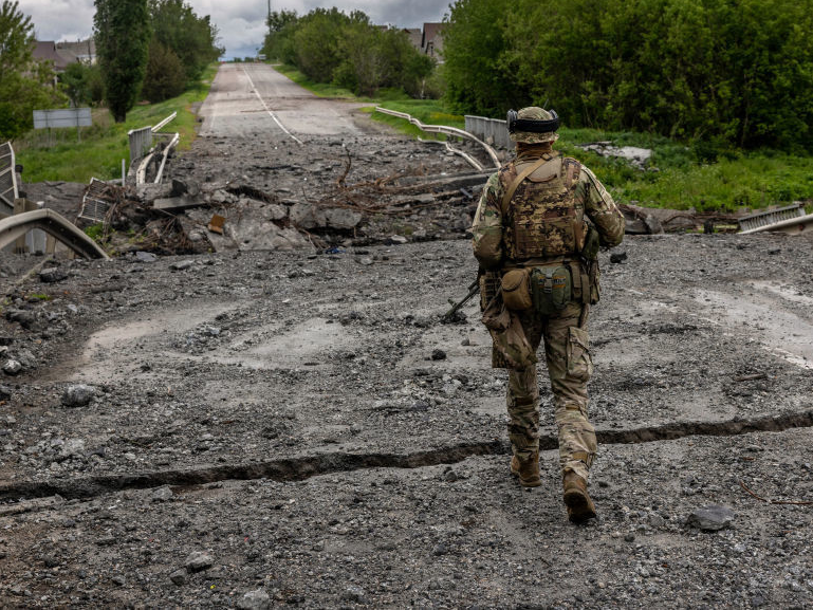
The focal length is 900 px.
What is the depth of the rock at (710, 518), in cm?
382.6
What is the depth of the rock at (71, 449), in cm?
470.7
